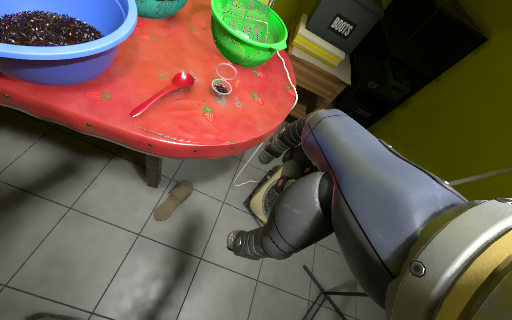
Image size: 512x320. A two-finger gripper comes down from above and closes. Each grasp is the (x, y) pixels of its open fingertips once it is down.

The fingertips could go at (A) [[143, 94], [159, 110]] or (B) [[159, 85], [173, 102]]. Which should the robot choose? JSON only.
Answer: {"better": "B", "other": "off_balance"}

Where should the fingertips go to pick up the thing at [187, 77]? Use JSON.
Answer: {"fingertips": [[156, 91], [187, 93]]}

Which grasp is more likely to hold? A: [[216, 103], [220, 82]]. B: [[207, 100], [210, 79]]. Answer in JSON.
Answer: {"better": "A", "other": "slips"}

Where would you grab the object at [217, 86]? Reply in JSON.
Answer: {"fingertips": [[208, 88], [230, 97]]}

